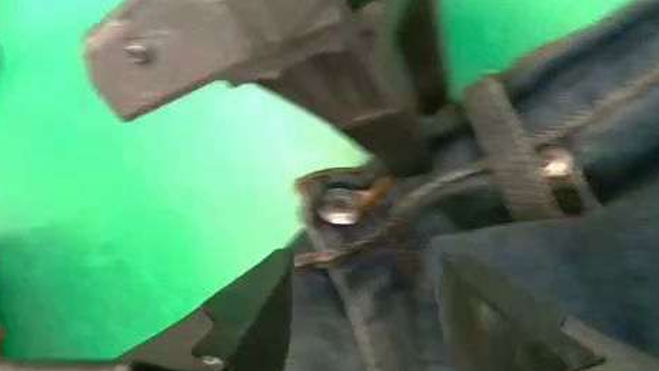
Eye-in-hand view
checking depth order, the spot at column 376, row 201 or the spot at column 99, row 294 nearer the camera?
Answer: The spot at column 376, row 201.
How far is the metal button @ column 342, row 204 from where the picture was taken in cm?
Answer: Approximately 16.5 centimeters.
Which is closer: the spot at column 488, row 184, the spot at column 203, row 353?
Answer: The spot at column 203, row 353.
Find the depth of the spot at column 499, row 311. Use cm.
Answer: Approximately 7.5 centimeters.
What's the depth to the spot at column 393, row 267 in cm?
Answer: Approximately 16.8 centimeters.
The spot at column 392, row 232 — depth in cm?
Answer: Approximately 16.5 centimeters.
